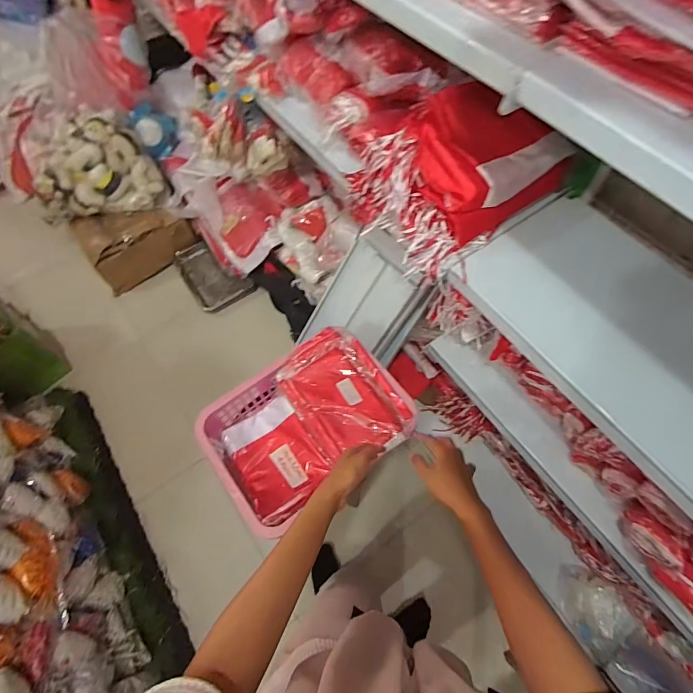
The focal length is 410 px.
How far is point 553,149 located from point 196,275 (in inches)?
58.33

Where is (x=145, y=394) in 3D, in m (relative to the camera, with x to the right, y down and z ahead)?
(-0.747, 0.179, 1.524)

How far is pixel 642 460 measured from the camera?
0.633 meters

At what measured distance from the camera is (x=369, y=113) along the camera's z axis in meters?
0.907

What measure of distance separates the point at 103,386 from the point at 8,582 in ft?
2.458

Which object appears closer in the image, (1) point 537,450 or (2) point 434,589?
(1) point 537,450

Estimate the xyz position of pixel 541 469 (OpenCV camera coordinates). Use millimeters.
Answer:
(469, 297, 986)

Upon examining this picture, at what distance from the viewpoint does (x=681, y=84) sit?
42.9cm

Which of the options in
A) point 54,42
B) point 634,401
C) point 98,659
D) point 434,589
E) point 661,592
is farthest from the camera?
point 54,42

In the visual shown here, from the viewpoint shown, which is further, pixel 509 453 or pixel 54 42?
pixel 54 42

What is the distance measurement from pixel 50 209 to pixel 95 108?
1.377ft

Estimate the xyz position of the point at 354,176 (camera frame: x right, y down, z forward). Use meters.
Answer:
(0.017, -0.375, 0.901)

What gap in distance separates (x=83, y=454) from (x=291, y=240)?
3.316 ft

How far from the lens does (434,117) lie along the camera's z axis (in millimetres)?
738

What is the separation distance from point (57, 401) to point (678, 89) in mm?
1783

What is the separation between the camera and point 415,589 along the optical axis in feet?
3.963

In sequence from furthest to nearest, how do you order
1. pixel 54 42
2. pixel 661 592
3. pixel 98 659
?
1. pixel 54 42
2. pixel 98 659
3. pixel 661 592

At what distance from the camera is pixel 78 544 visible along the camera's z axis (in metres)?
1.134

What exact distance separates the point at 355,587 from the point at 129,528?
72.7cm

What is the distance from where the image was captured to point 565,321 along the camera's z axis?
738mm

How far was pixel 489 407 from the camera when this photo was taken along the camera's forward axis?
1045mm

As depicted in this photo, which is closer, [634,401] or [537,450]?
[634,401]

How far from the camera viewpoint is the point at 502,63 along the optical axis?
0.500 metres
